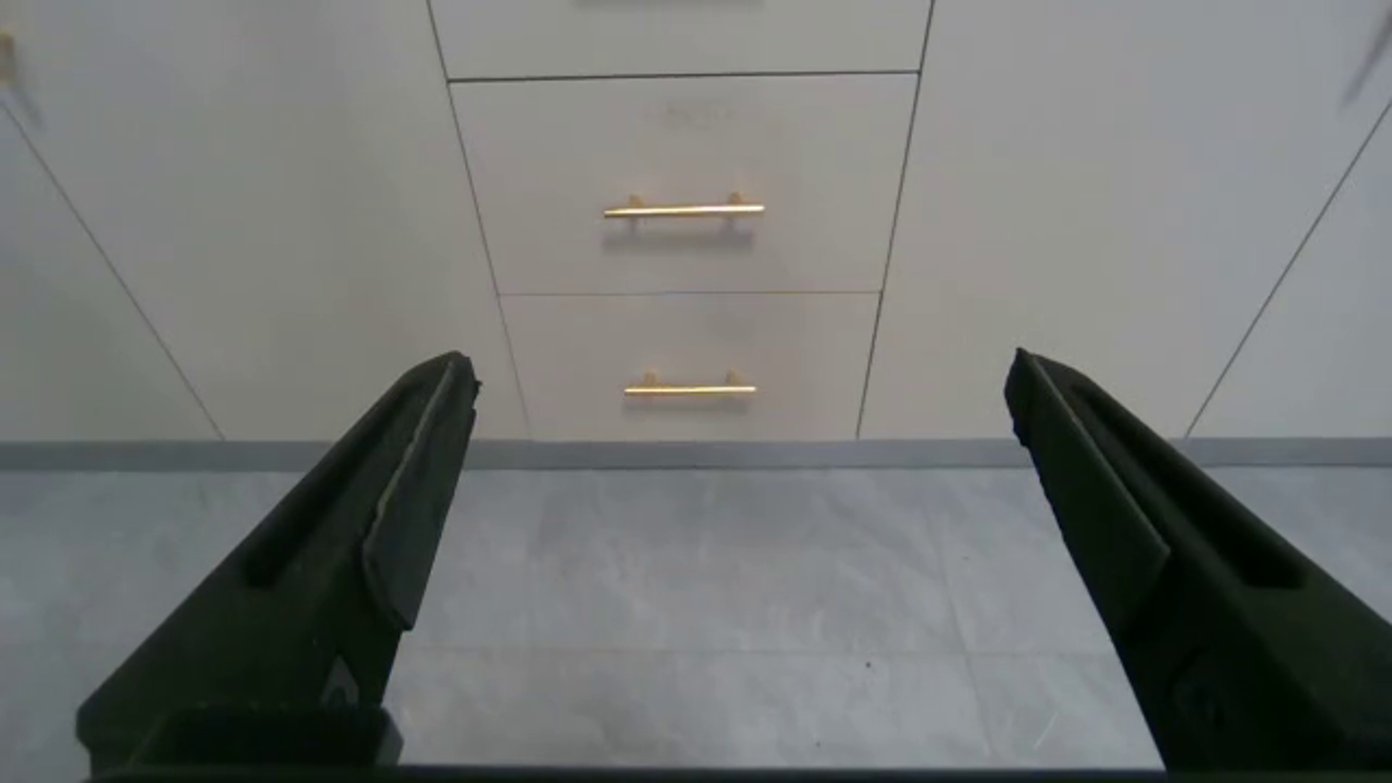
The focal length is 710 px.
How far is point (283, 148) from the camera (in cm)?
68.5
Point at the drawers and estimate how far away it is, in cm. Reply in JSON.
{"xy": [686, 185], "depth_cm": 70.6}
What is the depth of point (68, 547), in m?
0.94
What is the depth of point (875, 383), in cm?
88.2
